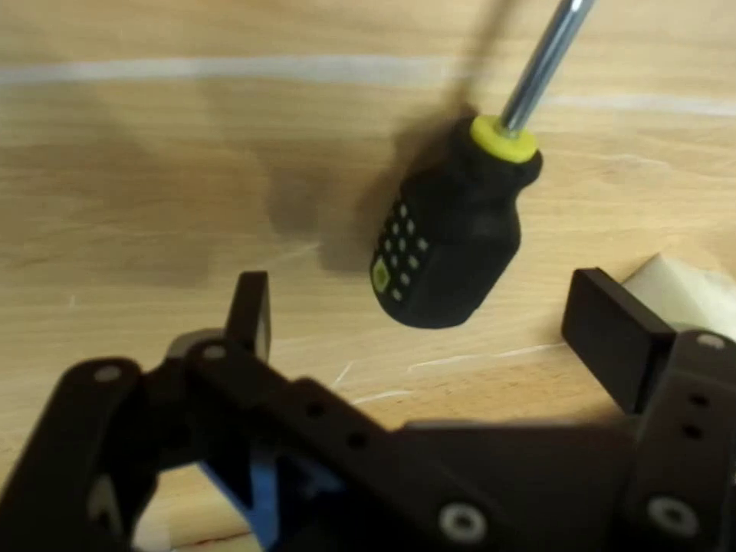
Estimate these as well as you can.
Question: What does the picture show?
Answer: A screwdriver with a stubby black and yellow handle lies on a scuffed wooden surface, with a black gripper in the foreground.

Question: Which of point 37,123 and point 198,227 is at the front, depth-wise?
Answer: point 37,123

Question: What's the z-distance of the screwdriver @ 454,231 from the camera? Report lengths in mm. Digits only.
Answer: 157

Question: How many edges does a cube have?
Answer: Twelve edges

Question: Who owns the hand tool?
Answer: I can't tell who owns it from the photo.

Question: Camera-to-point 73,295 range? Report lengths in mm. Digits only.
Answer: 170

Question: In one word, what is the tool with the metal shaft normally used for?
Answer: Screwing

